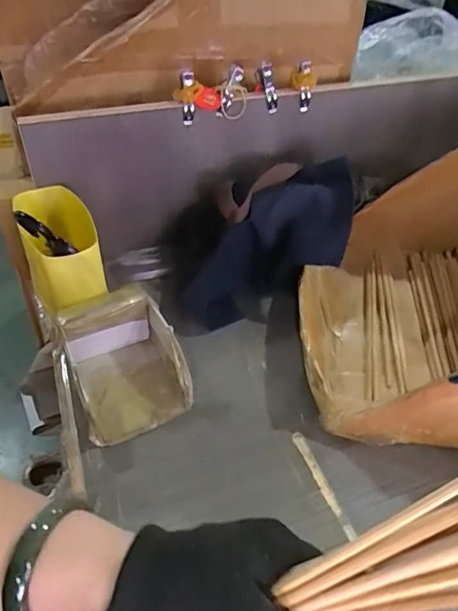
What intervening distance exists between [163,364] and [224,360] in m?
0.067

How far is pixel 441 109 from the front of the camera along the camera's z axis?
0.717 meters

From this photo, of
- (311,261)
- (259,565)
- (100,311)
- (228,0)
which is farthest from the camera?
(228,0)

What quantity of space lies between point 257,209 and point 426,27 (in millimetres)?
738

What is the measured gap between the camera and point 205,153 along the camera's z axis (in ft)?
2.214

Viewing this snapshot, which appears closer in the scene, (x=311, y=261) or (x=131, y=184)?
(x=311, y=261)

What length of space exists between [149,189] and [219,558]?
58.0cm

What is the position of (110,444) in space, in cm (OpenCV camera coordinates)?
(-11.1, 13.0, 45.6)

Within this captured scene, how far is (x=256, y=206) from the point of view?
1.936 feet

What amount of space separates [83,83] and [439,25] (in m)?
0.787

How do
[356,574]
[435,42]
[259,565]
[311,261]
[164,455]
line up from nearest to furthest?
[356,574], [259,565], [164,455], [311,261], [435,42]

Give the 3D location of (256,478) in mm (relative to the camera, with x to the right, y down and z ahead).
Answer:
(25, 155, 437)

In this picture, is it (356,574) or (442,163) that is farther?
(442,163)

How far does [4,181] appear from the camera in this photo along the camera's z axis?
0.656m

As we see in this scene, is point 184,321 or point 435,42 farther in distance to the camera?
point 435,42

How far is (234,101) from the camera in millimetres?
606

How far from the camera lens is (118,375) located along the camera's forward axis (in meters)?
0.515

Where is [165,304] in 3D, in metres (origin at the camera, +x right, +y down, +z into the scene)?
(-0.077, -0.001, 0.593)

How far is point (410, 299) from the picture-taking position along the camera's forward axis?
23.47 inches

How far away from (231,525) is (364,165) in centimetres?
56.6

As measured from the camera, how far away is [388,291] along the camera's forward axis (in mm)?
610

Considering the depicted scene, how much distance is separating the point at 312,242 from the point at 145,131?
0.249 meters

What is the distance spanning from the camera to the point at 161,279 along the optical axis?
2.135ft
